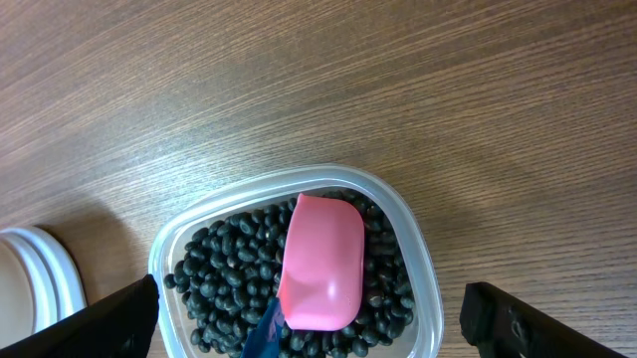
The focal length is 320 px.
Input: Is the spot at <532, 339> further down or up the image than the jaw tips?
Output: down
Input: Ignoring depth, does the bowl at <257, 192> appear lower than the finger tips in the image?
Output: no
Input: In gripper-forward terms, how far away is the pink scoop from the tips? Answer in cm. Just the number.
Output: 4.9
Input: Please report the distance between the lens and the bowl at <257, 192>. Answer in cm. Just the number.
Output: 16.8
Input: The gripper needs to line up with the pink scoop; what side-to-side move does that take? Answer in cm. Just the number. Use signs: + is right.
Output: 0.3
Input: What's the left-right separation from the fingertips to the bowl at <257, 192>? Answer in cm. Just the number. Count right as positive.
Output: -3.1
